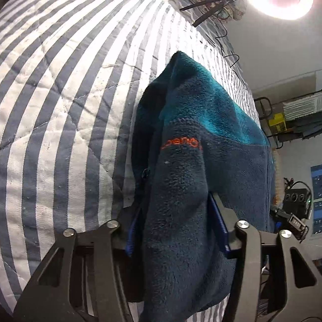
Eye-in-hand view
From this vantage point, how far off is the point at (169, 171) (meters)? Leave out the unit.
0.087
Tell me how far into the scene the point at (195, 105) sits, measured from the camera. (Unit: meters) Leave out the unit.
0.099
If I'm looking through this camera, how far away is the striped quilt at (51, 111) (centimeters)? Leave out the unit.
9.5
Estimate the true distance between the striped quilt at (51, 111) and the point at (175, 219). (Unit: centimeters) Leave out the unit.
12.2
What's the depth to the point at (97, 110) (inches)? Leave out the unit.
4.9
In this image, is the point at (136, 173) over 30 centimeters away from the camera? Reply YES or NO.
NO
